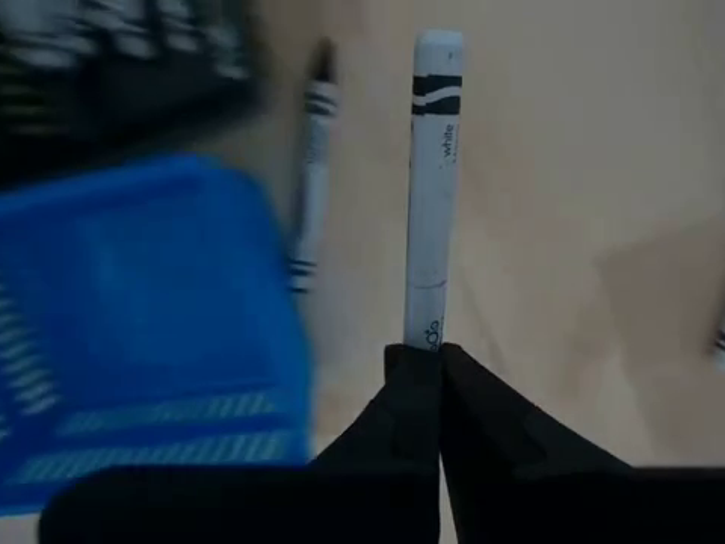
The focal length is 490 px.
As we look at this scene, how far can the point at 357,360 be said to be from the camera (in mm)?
209

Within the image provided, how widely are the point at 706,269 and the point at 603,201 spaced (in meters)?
0.046

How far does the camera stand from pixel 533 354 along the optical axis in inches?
7.61

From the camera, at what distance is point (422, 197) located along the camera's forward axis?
87 mm

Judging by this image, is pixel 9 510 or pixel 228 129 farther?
pixel 9 510

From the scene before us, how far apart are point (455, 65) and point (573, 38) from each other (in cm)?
9.7

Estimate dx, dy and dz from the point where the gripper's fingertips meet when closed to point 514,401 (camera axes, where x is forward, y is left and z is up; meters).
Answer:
(-0.034, -0.006, -0.001)

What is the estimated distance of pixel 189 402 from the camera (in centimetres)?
22.7

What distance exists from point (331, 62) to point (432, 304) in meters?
0.112

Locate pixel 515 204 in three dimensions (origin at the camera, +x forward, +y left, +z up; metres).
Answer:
(0.175, -0.055, 0.024)

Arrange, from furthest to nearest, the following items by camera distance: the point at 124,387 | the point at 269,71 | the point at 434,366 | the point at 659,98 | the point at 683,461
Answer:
the point at 124,387
the point at 683,461
the point at 269,71
the point at 659,98
the point at 434,366

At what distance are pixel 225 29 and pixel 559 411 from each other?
193mm

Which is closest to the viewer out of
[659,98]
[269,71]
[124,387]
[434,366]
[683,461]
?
[434,366]

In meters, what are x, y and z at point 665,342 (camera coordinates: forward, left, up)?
(0.181, -0.116, -0.027)

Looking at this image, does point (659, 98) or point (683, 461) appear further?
point (683, 461)

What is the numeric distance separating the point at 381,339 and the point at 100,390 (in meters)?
0.139

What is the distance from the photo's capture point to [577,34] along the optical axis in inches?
6.00

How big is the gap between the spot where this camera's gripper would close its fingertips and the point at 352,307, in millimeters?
95

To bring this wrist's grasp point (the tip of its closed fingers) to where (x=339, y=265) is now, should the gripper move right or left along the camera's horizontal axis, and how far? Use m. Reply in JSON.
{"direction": "left", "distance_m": 0.026}

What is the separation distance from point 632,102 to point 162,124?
0.163 metres

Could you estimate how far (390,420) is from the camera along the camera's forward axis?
0.224ft

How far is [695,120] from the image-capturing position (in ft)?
0.505

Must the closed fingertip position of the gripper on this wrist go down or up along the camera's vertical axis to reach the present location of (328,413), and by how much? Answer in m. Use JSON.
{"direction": "down", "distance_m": 0.044}

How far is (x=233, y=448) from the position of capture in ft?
0.666

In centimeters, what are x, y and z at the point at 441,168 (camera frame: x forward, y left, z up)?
(8.5, -1.4, 1.8)

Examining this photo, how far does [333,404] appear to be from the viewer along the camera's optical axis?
219 mm

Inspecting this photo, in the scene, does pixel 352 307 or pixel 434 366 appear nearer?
pixel 434 366
